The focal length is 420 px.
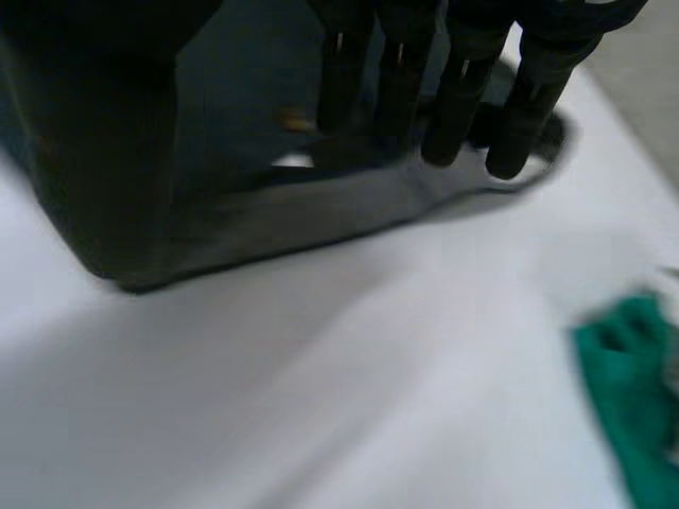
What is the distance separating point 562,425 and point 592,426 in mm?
31

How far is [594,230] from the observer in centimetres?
40.5

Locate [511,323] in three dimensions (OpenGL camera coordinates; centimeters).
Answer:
(12.4, -5.2, -29.5)

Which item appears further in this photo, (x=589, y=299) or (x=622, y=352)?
(x=589, y=299)

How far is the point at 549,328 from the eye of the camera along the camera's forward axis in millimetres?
313

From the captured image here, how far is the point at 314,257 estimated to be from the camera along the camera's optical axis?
9.41 inches

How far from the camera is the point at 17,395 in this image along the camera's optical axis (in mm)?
153

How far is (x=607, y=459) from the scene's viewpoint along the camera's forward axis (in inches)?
11.27

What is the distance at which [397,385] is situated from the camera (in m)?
0.231

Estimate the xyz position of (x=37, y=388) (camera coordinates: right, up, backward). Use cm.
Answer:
(-11.3, -5.2, -15.7)

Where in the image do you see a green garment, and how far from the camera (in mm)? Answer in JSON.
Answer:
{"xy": [636, 403], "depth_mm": 271}

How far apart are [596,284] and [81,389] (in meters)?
0.390

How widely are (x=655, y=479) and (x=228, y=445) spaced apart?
26.7 centimetres

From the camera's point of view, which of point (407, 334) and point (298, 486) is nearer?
point (298, 486)

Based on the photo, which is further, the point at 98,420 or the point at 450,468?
the point at 450,468

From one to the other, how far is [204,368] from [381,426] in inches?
3.79

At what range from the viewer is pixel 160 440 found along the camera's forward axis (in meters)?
0.169

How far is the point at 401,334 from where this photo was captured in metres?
0.246
